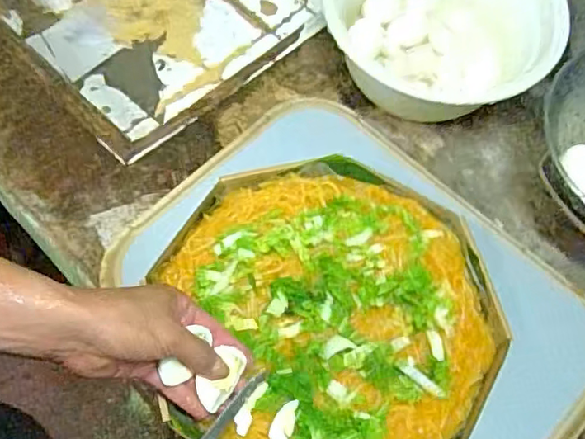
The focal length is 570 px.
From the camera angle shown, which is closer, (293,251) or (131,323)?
(131,323)

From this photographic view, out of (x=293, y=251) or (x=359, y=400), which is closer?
(x=359, y=400)

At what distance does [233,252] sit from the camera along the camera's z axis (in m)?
0.51

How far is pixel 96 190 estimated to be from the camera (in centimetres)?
60.4

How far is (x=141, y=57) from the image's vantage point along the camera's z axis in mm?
837

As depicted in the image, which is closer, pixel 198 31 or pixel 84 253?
pixel 84 253

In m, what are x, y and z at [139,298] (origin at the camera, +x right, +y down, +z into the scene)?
(-0.106, 0.055, 0.379)

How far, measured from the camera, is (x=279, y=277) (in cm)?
51.1

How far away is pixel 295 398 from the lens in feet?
1.50

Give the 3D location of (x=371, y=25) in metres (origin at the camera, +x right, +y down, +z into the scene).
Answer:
(0.090, -0.220, 0.718)

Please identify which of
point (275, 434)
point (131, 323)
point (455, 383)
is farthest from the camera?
point (455, 383)

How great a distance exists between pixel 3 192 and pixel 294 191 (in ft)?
0.99

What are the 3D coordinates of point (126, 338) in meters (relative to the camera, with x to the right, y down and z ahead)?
(-0.110, 0.079, 0.358)

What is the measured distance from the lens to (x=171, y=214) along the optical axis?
0.58 metres

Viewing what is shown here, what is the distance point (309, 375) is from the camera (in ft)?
1.55

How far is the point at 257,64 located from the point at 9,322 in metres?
0.47

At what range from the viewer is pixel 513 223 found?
2.071ft

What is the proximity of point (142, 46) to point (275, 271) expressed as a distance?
488 mm

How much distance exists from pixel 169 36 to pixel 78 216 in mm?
375

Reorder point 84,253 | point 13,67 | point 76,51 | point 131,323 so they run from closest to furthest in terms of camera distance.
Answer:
point 131,323 < point 84,253 < point 13,67 < point 76,51

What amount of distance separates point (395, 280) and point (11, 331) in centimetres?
32.5

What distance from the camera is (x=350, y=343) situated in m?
0.48

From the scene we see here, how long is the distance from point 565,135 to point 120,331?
0.52 metres
